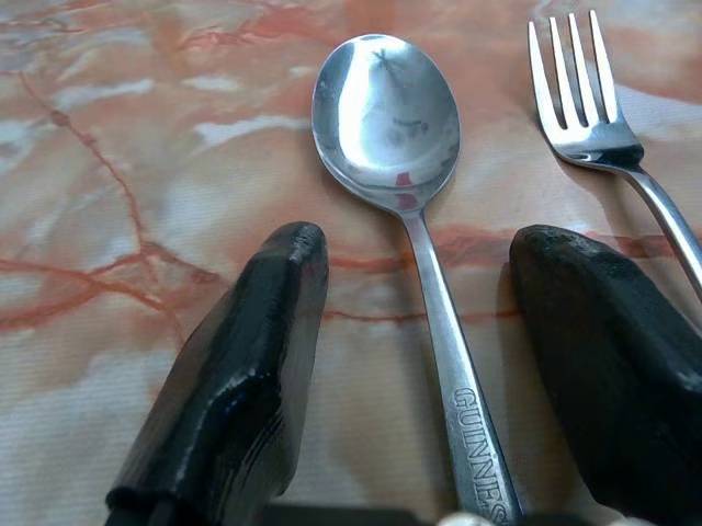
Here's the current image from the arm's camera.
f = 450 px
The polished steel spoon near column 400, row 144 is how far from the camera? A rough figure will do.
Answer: ~12 cm.
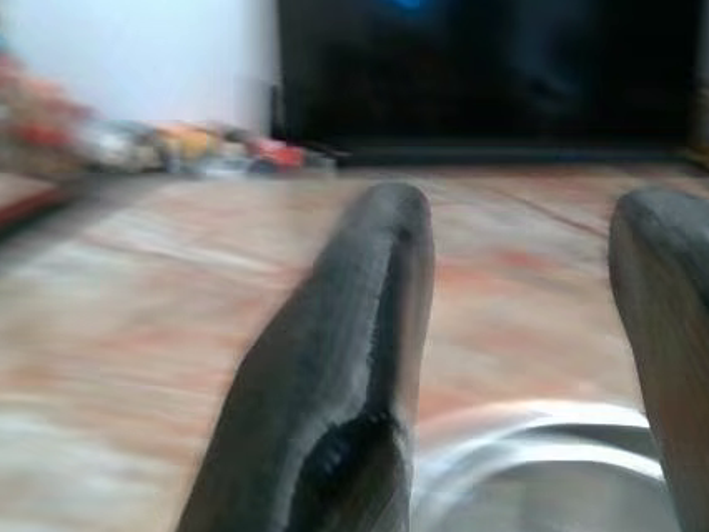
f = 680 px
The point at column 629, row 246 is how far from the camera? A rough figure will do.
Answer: ~9 cm.
